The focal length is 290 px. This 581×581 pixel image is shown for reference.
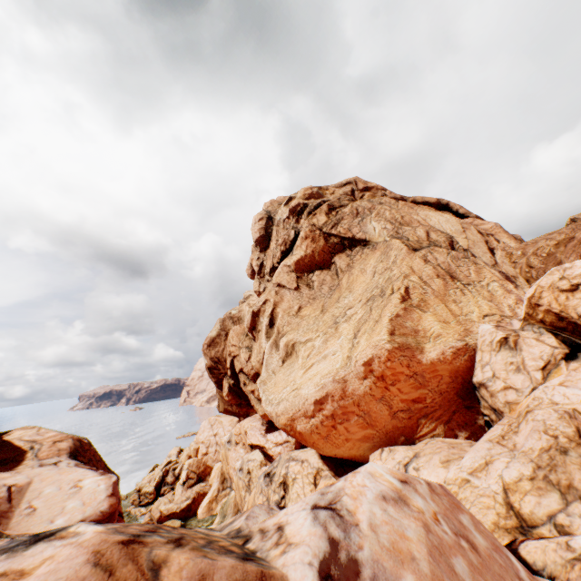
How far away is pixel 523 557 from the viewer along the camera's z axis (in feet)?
19.8

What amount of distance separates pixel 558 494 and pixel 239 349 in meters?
21.0

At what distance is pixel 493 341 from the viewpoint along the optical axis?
553 inches

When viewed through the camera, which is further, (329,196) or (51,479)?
(329,196)

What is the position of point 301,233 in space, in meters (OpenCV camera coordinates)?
(0.94, -4.68, 23.94)

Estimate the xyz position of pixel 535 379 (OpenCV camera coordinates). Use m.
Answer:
(10.00, 3.62, 11.88)

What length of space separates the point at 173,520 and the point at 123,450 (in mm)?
56730

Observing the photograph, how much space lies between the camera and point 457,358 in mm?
14688

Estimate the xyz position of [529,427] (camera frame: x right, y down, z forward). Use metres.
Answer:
(7.75, 4.43, 9.41)

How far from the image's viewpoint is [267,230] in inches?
1091

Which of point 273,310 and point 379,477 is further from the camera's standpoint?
point 273,310

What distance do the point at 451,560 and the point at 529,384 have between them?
10.8 metres

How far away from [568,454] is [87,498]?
22524 millimetres

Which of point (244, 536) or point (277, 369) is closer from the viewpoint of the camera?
point (244, 536)

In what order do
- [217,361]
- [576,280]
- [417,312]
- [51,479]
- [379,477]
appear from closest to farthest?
1. [379,477]
2. [576,280]
3. [417,312]
4. [51,479]
5. [217,361]

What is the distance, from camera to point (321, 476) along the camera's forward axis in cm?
1553

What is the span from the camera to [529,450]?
27.9 feet

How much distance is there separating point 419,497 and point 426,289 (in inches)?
551

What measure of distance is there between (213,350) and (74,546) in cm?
3720

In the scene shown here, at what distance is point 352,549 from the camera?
3863mm

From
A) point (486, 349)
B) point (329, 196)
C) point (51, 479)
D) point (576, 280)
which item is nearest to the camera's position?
point (576, 280)

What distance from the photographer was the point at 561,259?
18.8m

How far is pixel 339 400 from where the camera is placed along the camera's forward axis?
14508 millimetres
